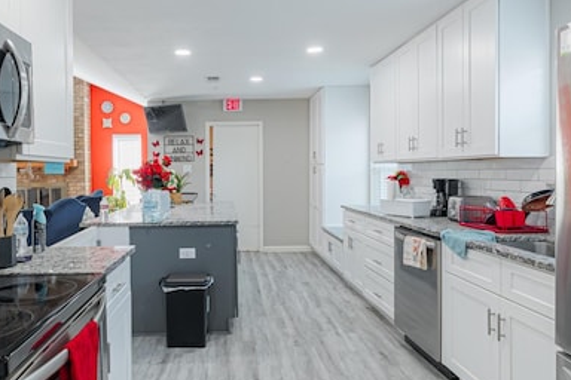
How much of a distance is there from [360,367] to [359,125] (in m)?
3.78

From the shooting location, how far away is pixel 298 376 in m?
2.83

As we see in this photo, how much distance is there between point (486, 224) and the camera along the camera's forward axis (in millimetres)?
3028

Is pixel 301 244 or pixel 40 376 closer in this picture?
pixel 40 376

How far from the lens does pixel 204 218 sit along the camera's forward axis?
3650 millimetres

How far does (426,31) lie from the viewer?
12.1 ft

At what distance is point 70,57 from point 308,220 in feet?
17.5

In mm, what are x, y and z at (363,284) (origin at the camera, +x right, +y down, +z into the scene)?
(739, 913, 4320)

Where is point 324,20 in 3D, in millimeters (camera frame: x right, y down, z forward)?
(297, -1334, 3426)

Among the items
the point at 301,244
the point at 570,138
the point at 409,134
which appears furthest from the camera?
the point at 301,244

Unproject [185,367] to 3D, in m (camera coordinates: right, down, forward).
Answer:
(-0.69, 1.20, 2.91)

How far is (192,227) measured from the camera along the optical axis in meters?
3.51

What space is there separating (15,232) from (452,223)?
2.79 metres

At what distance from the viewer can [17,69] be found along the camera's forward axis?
4.82 ft

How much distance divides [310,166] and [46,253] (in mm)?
5397

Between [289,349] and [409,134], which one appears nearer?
[289,349]

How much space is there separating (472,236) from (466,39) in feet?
4.78

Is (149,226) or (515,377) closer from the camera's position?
(515,377)

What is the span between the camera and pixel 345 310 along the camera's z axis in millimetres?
4184

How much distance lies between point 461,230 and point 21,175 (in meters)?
7.15

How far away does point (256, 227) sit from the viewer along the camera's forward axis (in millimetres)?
7144

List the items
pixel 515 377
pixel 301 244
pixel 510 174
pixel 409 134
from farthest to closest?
pixel 301 244 > pixel 409 134 > pixel 510 174 > pixel 515 377

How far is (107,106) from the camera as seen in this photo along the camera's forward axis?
8.60 metres
